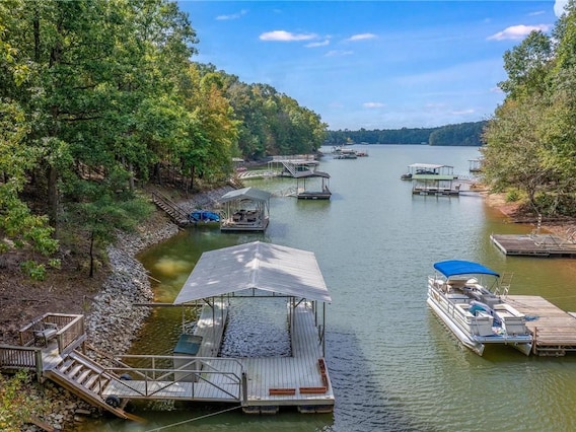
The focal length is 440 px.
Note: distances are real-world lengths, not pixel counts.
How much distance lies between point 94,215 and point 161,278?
5.60 m

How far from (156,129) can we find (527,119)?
30037mm

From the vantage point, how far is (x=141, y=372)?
11.9 metres

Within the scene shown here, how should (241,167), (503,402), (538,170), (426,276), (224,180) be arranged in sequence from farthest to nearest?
1. (241,167)
2. (224,180)
3. (538,170)
4. (426,276)
5. (503,402)

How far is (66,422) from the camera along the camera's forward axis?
9831mm

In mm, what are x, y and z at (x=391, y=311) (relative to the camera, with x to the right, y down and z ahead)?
(4192, 3874, 18104)

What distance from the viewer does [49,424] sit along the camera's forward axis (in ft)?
30.8

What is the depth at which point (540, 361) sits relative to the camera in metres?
14.1

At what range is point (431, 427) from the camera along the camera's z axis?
10.9m

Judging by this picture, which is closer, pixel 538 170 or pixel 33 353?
pixel 33 353

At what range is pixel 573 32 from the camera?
125ft

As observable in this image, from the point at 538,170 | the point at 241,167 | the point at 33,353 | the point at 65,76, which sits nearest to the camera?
the point at 33,353

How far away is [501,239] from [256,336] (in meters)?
19.9

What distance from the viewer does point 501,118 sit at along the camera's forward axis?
4634 cm

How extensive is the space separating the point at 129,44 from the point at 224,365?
15.4 metres

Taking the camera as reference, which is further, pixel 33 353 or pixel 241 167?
pixel 241 167

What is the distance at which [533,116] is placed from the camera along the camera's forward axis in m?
35.2

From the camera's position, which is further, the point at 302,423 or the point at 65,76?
the point at 65,76

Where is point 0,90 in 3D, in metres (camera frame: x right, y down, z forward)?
(-9.80, -4.27, 14.86)

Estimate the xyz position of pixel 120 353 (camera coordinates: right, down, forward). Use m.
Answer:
(-5.16, 4.22, 13.49)

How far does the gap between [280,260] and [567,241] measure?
2010 cm

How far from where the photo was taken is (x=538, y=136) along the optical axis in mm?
31669

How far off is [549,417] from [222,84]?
2323 inches
